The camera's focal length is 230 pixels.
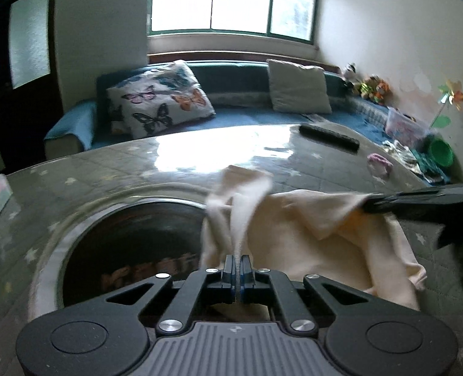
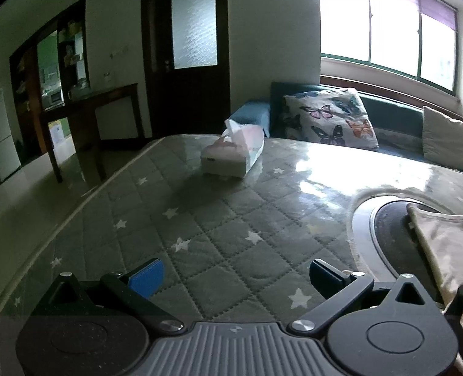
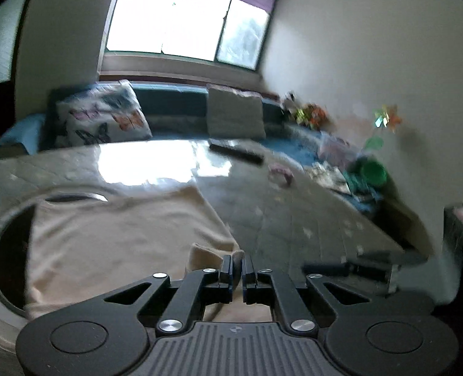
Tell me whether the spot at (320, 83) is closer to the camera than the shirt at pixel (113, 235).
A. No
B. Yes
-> A
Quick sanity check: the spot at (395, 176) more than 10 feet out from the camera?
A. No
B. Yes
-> A
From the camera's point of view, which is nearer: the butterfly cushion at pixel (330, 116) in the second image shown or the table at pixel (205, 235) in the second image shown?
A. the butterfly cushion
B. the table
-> B
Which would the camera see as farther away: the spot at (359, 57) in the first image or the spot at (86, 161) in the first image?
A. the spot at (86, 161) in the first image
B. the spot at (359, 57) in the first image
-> B
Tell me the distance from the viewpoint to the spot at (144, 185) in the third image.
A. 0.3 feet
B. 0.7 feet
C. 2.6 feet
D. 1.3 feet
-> D
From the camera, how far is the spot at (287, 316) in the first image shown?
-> 0.2 feet
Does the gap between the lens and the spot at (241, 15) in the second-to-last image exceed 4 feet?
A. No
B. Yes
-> B
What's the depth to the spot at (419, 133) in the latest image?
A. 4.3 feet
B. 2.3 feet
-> A
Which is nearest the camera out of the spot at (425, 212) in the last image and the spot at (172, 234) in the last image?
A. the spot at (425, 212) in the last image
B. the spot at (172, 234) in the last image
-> B
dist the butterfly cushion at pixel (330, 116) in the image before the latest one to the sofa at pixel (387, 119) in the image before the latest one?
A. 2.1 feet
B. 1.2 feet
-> A
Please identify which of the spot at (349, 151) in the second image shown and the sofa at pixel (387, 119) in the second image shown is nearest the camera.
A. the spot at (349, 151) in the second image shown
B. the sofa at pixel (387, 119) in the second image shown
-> A
